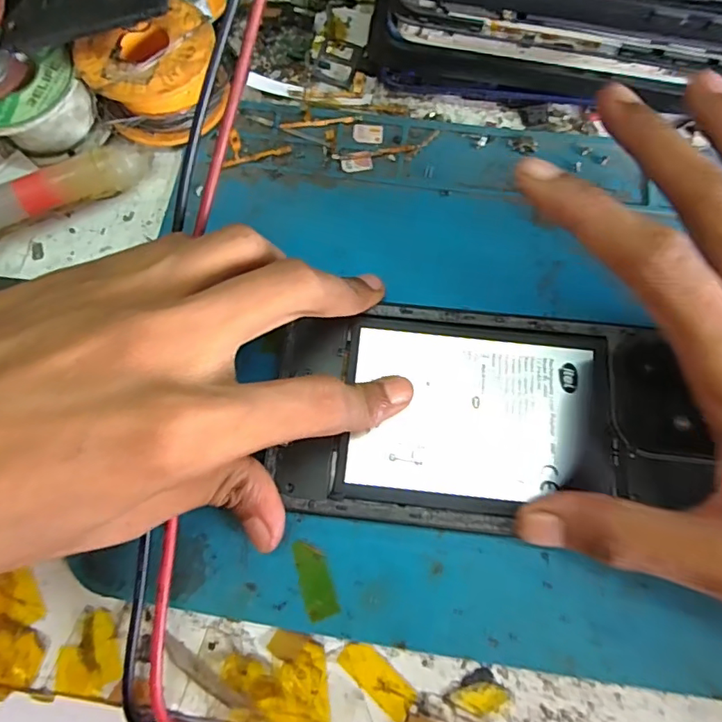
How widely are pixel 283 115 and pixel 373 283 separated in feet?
0.306

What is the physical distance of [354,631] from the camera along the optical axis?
17.3 cm

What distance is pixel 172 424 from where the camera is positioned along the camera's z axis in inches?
4.63

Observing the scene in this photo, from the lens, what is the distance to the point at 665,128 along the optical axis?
5.81 inches

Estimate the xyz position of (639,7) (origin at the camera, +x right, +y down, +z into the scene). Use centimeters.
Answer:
(9.3, -11.8, 16.2)

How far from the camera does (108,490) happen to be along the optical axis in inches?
4.67

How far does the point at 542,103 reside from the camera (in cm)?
21.7

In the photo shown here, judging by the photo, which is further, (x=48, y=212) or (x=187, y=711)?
(x=48, y=212)

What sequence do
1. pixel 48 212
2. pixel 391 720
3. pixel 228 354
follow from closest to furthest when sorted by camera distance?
1. pixel 228 354
2. pixel 391 720
3. pixel 48 212

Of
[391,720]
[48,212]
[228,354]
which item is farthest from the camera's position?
[48,212]

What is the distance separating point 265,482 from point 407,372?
2.34 inches

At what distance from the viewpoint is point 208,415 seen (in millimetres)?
123

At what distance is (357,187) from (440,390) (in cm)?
9.2

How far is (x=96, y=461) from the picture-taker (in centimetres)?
11.5

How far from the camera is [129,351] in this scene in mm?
122

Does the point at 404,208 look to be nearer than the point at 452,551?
No

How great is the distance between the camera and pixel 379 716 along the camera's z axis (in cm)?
16.9

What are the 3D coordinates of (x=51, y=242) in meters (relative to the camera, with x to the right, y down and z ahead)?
(-0.126, -0.049, 0.210)

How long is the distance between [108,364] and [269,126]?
0.470 ft

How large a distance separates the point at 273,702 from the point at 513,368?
5.10 inches

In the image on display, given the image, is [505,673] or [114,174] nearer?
[505,673]

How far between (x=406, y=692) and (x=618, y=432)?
106 mm

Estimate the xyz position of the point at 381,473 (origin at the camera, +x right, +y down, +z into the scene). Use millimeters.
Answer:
(7, 36, 176)
